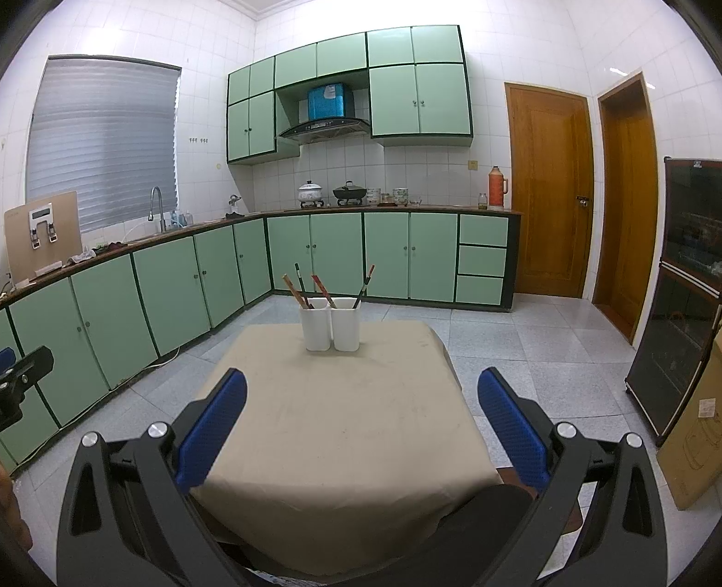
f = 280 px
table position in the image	(342, 434)
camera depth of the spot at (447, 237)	6.5 ft
